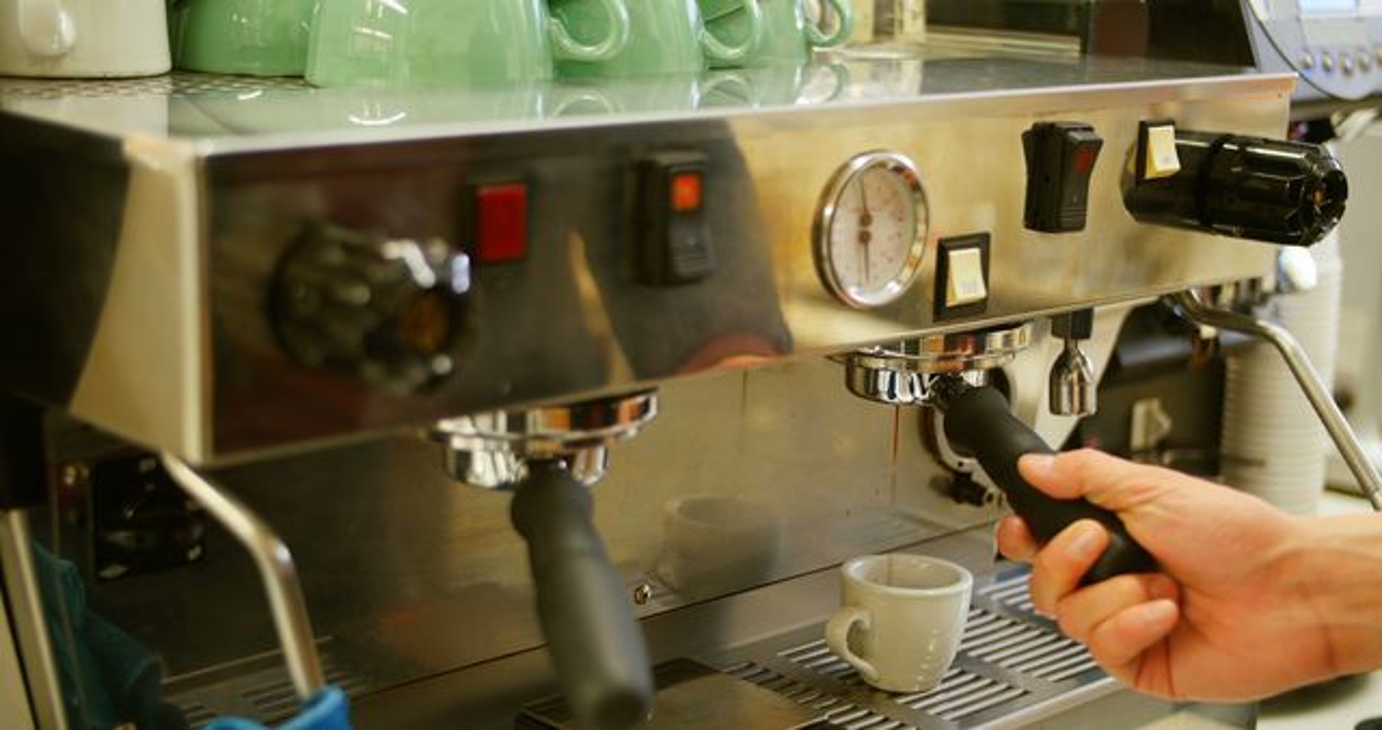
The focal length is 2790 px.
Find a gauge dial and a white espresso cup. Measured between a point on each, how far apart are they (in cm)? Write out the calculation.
Gauge dial: pixel (871, 230), depth ≈ 104.1 cm
White espresso cup: pixel (901, 618), depth ≈ 124.1 cm
Difference across the image ≈ 16.5 cm
Depth difference = 124.1 - 104.1 = 20.0 cm
Straight-line distance = √(difference across the image² + depth difference²) = √(16.5² + 20.0²) = 25.9 cm
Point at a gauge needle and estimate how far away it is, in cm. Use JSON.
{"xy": [864, 232], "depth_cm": 103.9}
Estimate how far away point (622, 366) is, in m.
0.97
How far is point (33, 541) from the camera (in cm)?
102.5
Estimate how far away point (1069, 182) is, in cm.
109.8
